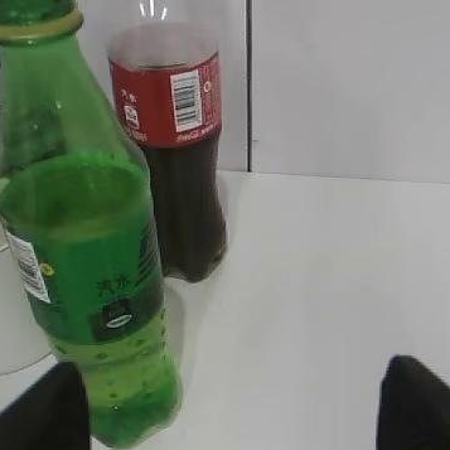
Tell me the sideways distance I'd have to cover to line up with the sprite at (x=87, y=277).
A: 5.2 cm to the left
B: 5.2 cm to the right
A
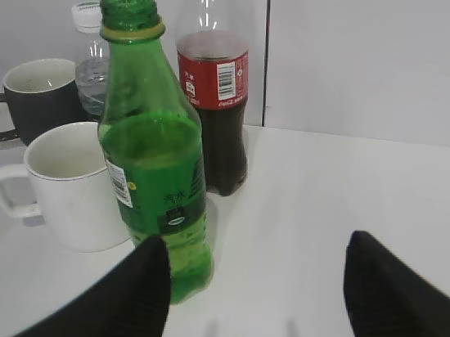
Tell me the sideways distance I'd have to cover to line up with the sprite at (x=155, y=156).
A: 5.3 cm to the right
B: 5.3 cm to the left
B
